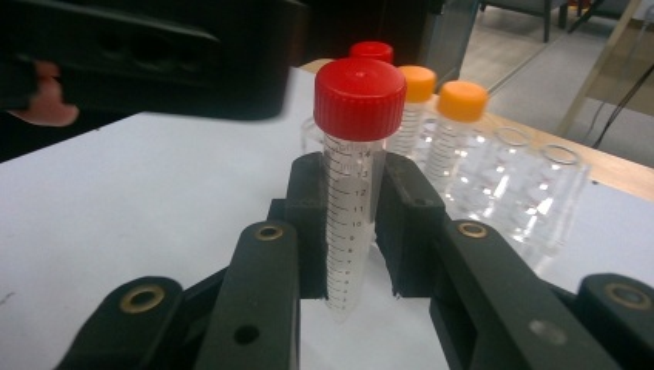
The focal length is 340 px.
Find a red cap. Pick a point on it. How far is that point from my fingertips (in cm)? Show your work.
Where the fingertips would meet: at (353, 204), depth ≈ 11.2 cm
Red cap: at (360, 84), depth ≈ 6.8 cm
Forward = object depth - fingertip depth = 6.8 - 11.2 = -4.4 cm
Right of the fingertips ≈ -0.2 cm
Down from the fingertips ≈ -2.7 cm
Straight-line distance = √(forward² + right² + down²) = √((-4.4)² + (-0.2)² + (-2.7)²) = 5.2 cm
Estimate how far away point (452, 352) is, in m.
0.070
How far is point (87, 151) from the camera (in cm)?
30.6
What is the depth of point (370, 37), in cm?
127.2
